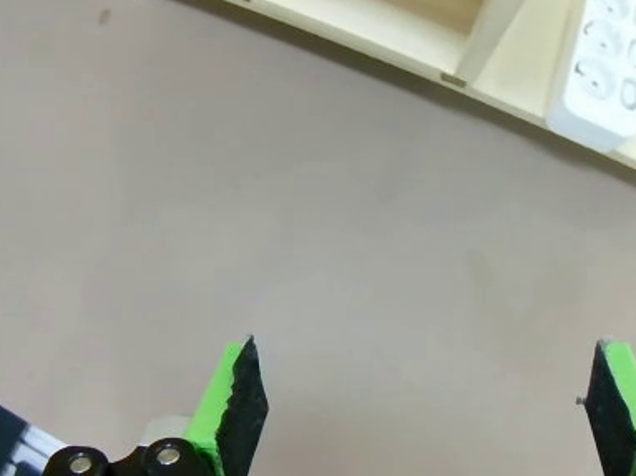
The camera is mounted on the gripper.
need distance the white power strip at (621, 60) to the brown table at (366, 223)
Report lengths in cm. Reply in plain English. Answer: 25.5 centimeters
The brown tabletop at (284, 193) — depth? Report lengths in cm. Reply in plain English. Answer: Depth: 50.2 centimeters.
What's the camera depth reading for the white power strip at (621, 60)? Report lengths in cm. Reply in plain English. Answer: The camera is 43.4 centimeters from the white power strip at (621, 60).
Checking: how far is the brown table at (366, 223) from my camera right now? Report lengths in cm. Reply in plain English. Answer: It's roughly 49.9 centimeters from the lens.
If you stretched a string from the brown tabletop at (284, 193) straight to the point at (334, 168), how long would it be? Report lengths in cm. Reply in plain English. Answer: That's roughly 4.7 centimeters.
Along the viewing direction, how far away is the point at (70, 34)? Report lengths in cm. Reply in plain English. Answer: Depth: 52.6 centimeters.
